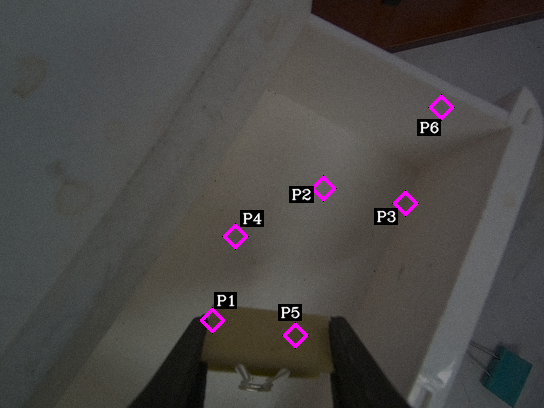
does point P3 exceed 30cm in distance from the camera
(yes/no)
No
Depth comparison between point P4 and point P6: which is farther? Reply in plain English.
Farther: point P4
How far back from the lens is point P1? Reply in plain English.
About 8.7cm.
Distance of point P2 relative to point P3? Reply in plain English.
6.0cm or so.
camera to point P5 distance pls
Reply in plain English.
Roughly 8.5cm from the viewpoint.
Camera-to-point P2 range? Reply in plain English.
Its depth is about 16.8cm.
